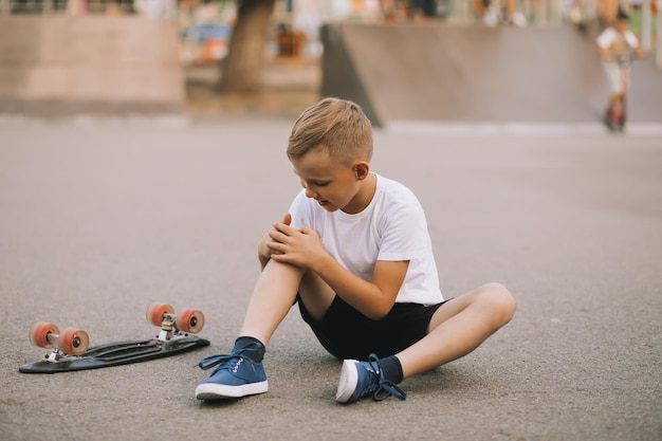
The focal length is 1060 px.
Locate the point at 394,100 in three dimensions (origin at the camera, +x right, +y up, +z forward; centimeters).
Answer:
(112, 208, 1852)

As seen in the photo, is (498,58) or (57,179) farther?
(498,58)

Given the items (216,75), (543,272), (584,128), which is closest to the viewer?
(543,272)

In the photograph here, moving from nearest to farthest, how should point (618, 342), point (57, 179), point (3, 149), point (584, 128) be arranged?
point (618, 342)
point (57, 179)
point (3, 149)
point (584, 128)

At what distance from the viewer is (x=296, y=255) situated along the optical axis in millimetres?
3727

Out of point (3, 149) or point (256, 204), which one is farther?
point (3, 149)

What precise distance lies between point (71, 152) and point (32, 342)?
33.1 ft

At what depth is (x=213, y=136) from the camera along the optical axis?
54.5 feet

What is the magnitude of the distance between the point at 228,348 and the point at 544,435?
161cm

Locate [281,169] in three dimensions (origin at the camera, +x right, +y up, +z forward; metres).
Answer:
(-0.56, 0.58, 12.08)

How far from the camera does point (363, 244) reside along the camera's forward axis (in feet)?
12.8

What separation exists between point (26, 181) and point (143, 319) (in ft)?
20.6

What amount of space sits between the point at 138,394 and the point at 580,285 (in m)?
3.11

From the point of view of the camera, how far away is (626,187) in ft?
35.3

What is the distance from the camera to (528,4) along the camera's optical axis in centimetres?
2655

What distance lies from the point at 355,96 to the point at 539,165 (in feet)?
22.7

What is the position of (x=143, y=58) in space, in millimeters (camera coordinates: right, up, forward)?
(-3451, 2975, 19531)

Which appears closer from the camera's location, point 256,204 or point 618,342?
point 618,342

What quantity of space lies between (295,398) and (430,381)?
0.55m

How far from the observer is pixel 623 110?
18016mm

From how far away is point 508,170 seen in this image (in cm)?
1230

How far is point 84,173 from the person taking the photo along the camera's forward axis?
11531 mm

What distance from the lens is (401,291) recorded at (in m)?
3.99
